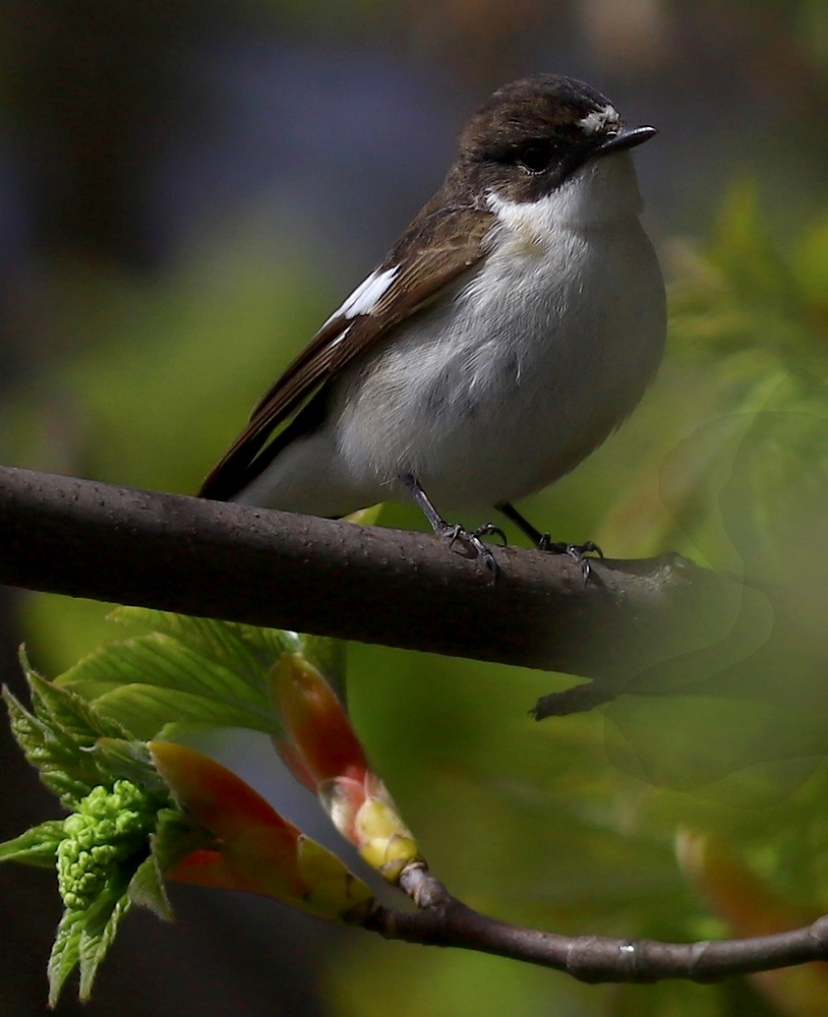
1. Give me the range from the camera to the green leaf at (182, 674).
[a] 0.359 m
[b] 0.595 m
a
